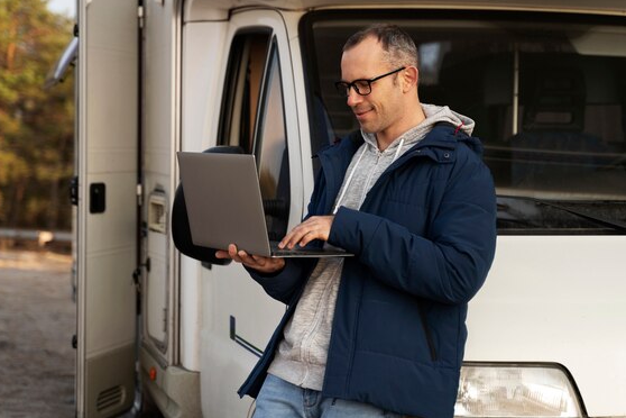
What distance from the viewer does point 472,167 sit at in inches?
99.0

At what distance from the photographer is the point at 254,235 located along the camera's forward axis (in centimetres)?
251

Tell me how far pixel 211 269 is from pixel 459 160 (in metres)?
1.87

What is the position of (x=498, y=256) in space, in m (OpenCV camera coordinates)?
(0.54, 0.14, 2.98)

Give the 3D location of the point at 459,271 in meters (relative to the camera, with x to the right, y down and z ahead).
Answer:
(0.34, 0.15, 2.38)

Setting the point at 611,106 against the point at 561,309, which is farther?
the point at 611,106

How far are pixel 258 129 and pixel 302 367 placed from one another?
4.68ft

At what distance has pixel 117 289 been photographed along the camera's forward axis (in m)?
4.96

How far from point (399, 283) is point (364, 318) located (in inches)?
5.9

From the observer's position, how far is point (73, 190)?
15.9 feet

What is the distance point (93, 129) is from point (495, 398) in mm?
2662

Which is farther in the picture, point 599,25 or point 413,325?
point 599,25

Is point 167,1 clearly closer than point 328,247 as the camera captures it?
No

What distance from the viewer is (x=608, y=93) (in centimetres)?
376

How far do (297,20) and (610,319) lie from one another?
1.53 metres

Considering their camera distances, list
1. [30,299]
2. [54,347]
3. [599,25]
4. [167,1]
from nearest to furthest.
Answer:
[599,25], [167,1], [54,347], [30,299]

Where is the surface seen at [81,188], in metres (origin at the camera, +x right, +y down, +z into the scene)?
(-1.08, -0.10, 4.72)

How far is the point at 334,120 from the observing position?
11.4 ft

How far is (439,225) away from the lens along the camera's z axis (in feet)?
8.05

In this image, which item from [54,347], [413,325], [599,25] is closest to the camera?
[413,325]

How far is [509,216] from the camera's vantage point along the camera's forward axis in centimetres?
319

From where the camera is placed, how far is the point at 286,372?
2.68 meters

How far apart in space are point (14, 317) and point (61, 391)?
105 inches
